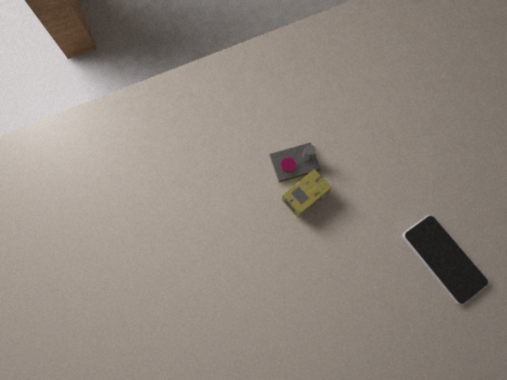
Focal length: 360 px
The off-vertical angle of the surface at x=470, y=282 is 90°.
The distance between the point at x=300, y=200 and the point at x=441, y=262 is 268 mm.
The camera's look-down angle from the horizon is 71°.
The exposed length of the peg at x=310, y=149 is 31 mm.
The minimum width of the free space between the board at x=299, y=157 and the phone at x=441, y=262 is 188 mm.
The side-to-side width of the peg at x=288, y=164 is 29 mm.
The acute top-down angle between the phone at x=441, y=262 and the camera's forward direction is 34°.
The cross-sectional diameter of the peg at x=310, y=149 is 20 mm.
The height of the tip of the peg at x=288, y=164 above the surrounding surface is 6 mm.
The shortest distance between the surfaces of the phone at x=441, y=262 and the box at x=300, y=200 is 151 mm.
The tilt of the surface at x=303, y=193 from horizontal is 0°.
